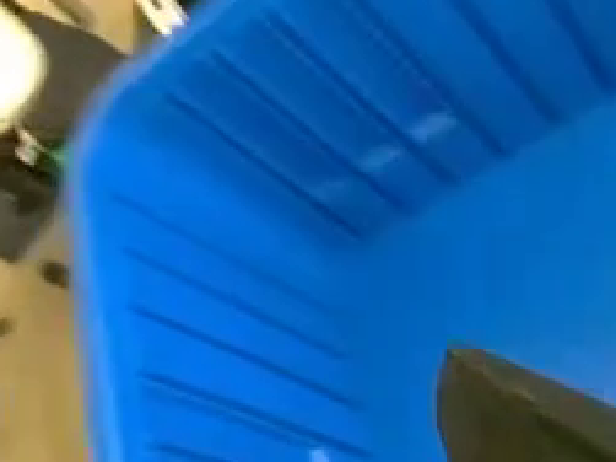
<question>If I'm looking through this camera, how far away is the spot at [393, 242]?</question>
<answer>approx. 0.506 m</answer>
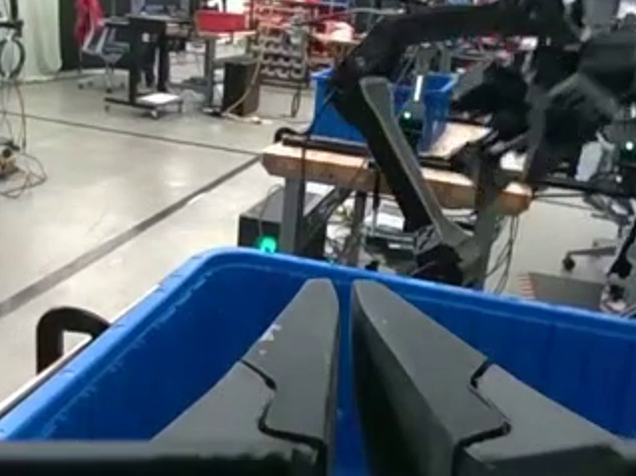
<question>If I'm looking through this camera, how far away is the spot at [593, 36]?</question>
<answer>approx. 0.680 m</answer>
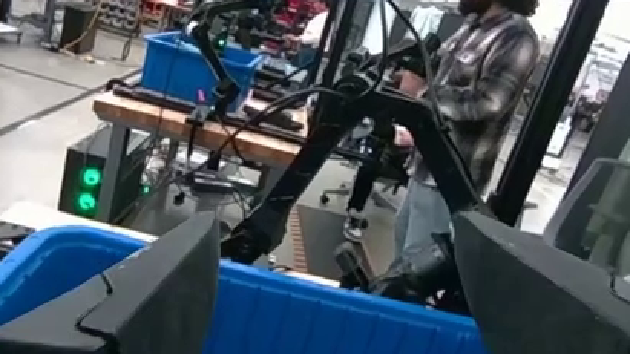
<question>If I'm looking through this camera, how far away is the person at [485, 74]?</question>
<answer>approx. 1.622 m</answer>
